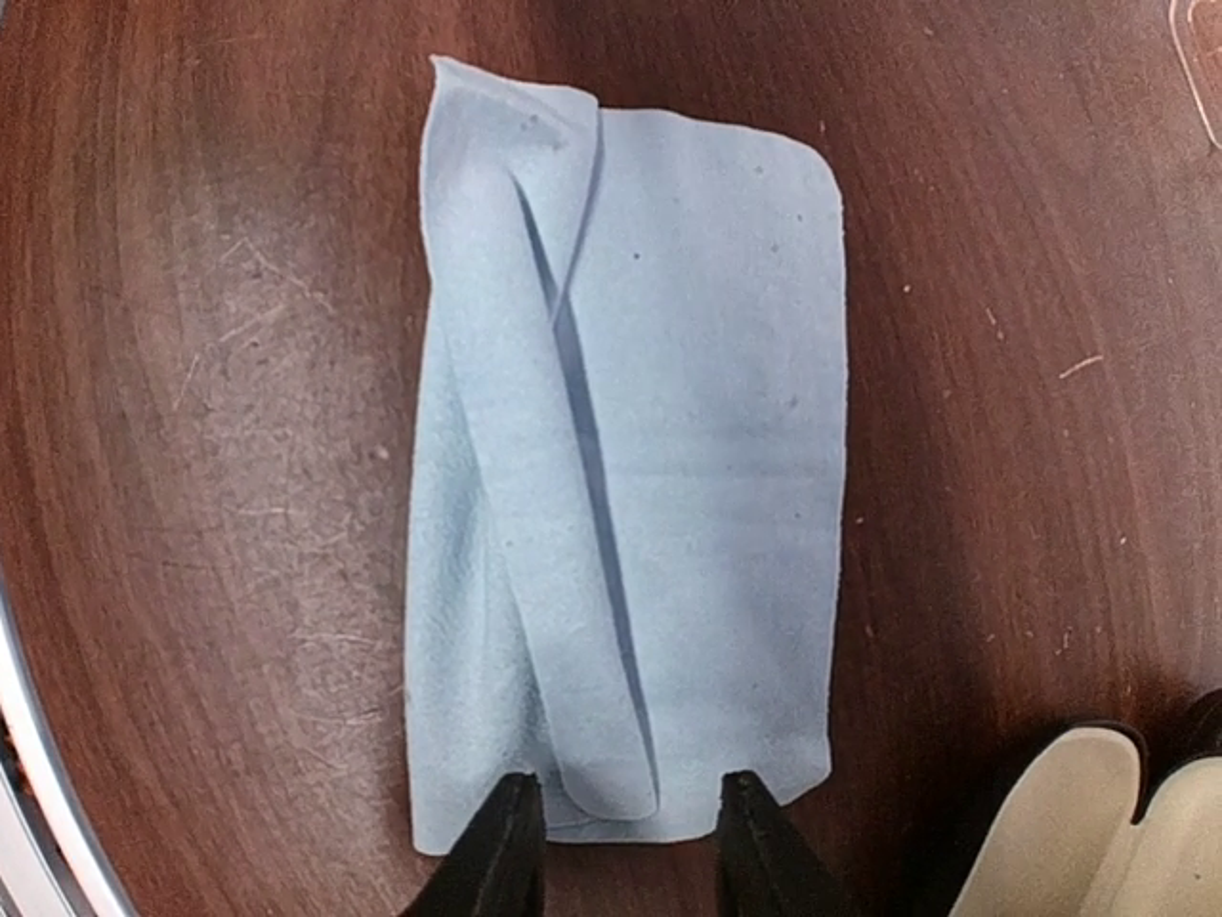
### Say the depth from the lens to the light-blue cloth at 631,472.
108 mm, roughly.

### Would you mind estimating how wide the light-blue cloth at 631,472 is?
75 mm, roughly.

